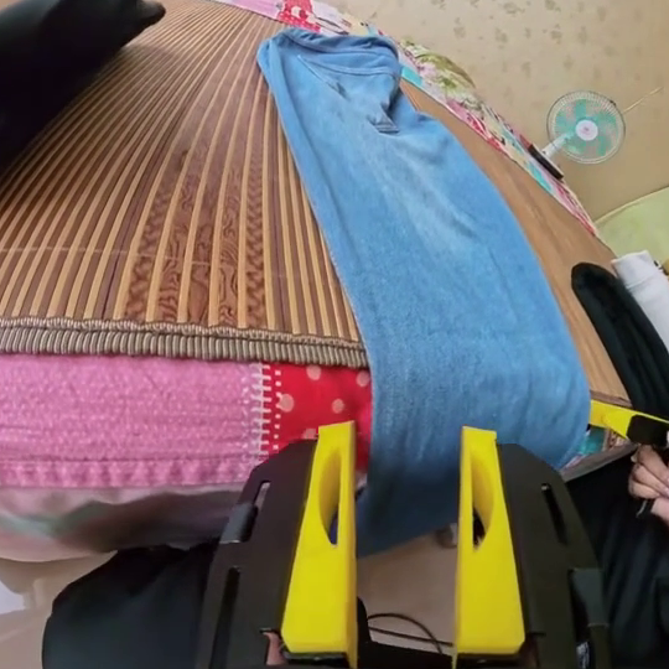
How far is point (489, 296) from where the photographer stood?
11.08 inches

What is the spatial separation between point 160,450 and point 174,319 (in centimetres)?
5.4

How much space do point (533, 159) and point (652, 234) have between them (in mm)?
1182

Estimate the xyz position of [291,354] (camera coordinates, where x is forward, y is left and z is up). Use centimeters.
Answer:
(16.4, 2.0, -0.9)

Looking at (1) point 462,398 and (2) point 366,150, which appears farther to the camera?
(2) point 366,150

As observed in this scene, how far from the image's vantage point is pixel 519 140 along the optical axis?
1.380 metres

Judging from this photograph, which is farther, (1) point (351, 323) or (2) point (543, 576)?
(1) point (351, 323)

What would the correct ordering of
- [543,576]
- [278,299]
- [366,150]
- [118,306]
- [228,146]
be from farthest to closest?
[366,150] > [228,146] > [278,299] > [118,306] > [543,576]

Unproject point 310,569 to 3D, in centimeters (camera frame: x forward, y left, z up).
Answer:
(6.6, 0.7, -5.0)

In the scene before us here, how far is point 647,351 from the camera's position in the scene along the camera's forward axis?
0.441 metres

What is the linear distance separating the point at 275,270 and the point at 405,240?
11.7cm

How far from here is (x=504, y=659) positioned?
0.130ft

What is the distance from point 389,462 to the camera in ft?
0.568

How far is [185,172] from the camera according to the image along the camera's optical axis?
0.208m

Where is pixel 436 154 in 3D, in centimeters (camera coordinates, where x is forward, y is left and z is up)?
(40.3, -11.2, 22.7)

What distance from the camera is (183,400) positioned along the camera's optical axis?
13.8 cm

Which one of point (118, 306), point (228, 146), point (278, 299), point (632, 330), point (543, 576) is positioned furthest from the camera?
point (632, 330)

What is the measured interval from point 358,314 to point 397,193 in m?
0.161

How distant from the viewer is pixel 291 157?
27.8cm

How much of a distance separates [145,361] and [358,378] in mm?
101

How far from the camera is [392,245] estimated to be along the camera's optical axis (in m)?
0.254

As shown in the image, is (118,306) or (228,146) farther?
(228,146)

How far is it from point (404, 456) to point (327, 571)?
4.74 inches
